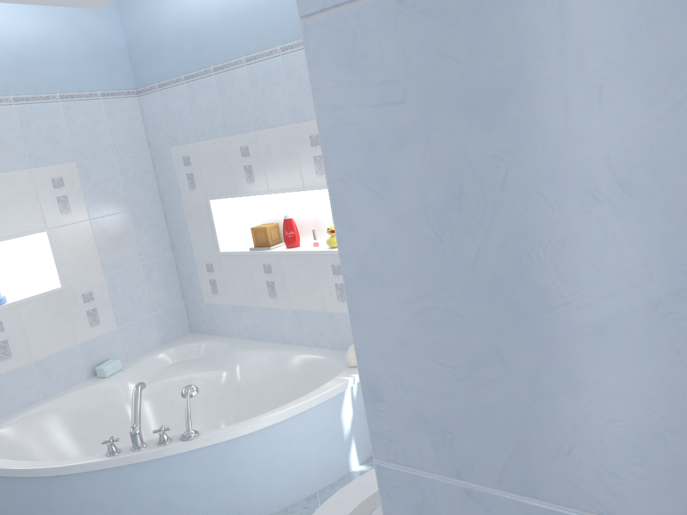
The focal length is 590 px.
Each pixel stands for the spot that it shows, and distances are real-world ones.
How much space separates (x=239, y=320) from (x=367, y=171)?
3351mm

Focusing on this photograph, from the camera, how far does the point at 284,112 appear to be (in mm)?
3011

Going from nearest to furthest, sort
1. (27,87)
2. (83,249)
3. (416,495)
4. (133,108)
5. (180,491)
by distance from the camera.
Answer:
1. (416,495)
2. (180,491)
3. (27,87)
4. (83,249)
5. (133,108)

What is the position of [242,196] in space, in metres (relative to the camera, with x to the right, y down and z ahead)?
(-0.57, -0.35, 3.35)

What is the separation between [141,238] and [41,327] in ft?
2.60

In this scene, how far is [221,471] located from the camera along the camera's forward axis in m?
2.54

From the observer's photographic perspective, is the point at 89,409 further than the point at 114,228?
No

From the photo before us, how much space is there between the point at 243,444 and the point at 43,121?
6.78ft

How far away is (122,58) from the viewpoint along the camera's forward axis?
360 centimetres

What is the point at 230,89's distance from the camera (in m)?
3.19

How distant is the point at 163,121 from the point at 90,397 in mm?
1656

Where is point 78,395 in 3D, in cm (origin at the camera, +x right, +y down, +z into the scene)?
(-145, 76, 326)

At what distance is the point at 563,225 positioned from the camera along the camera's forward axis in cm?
33

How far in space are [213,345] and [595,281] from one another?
357 centimetres

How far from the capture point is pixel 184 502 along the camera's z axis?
8.28 ft

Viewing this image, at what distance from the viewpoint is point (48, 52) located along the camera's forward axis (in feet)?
10.7

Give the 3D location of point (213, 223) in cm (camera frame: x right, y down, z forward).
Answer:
(-78, -20, 356)

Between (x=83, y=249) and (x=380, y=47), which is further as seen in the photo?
(x=83, y=249)

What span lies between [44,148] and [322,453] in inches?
86.3

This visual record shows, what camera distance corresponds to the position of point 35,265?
3.38 meters

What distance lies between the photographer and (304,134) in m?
2.97

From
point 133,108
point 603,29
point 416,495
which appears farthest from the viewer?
point 133,108

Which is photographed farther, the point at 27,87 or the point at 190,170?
the point at 190,170
